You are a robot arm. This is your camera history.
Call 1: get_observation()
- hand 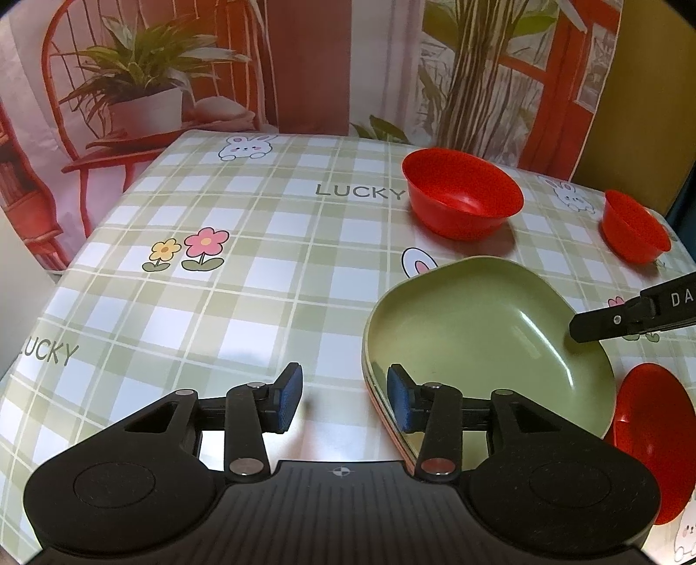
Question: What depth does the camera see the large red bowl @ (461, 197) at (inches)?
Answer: 12.3

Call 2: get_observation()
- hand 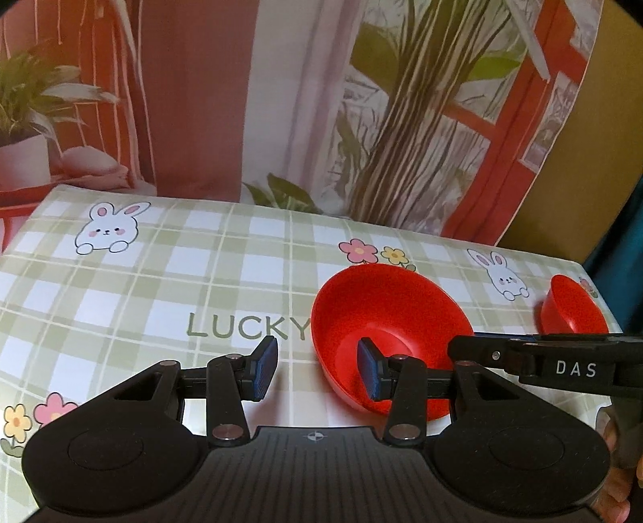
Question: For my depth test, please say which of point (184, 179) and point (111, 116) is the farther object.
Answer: point (184, 179)

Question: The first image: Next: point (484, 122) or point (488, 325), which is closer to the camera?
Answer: point (488, 325)

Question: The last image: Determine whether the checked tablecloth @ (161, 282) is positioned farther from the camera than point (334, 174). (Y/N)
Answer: N.

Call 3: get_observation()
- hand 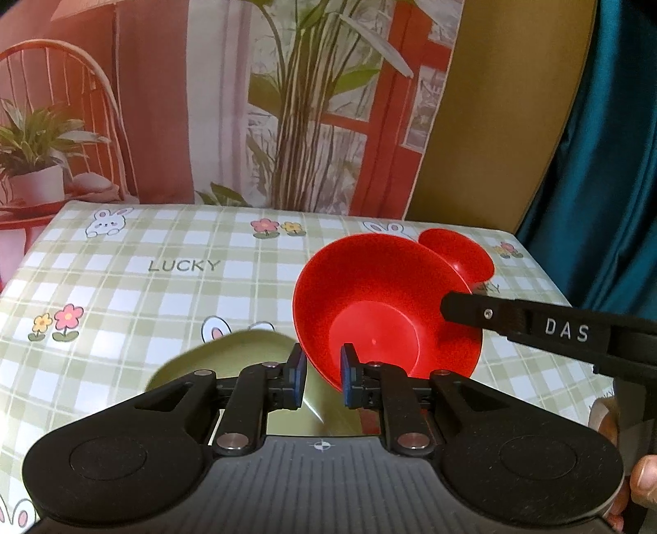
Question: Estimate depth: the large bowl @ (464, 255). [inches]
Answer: 16.6

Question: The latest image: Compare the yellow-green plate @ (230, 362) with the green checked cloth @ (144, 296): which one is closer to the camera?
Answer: yellow-green plate

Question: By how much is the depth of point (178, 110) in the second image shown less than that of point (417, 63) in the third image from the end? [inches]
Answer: 3.8

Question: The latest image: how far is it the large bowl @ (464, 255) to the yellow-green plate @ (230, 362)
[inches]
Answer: 13.9

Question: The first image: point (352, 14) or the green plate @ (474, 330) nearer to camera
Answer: green plate @ (474, 330)

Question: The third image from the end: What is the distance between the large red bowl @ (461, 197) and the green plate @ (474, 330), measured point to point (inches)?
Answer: 7.2

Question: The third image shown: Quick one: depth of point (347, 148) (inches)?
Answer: 18.1

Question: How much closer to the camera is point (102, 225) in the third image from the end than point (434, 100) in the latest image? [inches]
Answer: 5.1

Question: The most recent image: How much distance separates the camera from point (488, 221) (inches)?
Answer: 23.4

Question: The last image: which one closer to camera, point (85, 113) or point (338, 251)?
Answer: point (338, 251)

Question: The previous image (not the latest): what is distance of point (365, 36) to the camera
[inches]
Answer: 8.3

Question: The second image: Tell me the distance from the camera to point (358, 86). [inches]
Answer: 10.0

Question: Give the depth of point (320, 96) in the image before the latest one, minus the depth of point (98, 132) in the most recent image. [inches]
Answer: -3.5

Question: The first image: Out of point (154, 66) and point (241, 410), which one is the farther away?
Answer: point (154, 66)

